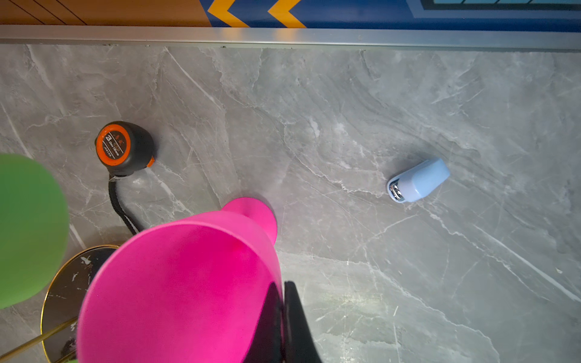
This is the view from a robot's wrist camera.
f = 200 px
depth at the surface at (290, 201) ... 25.0 cm
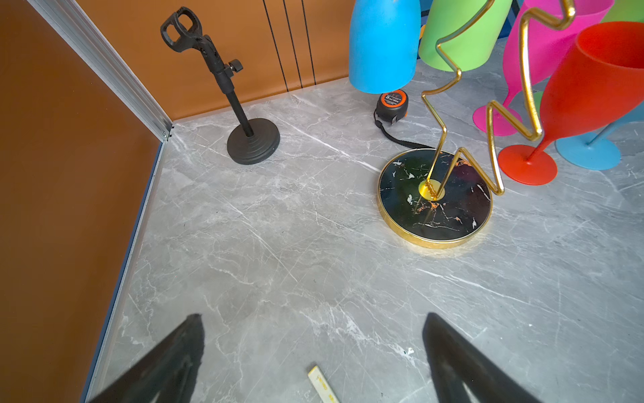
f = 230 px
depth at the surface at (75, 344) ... 32.7 cm
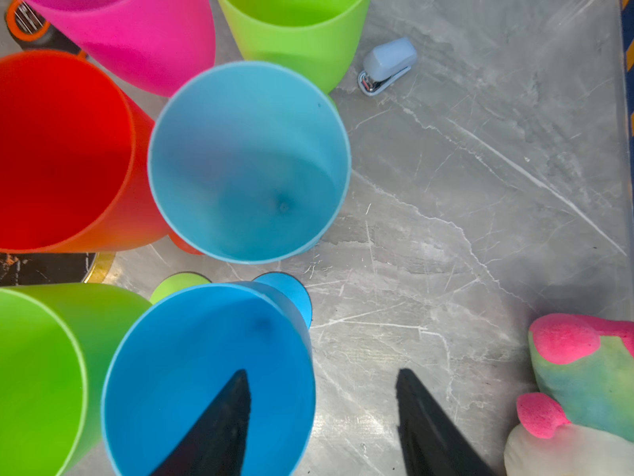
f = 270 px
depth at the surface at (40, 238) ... 13.5 cm
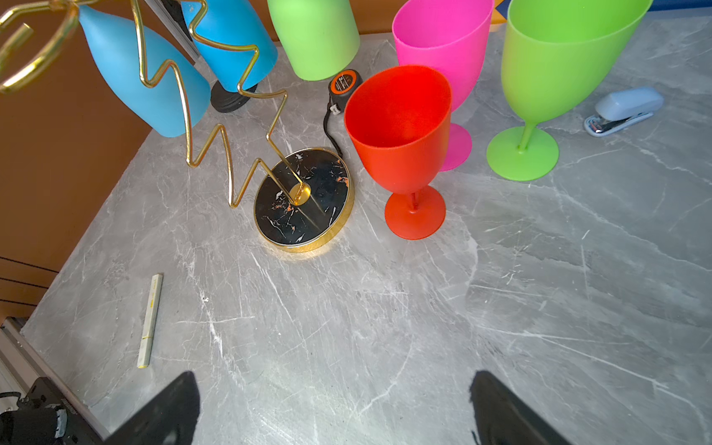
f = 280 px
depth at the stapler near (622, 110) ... 31.3 cm
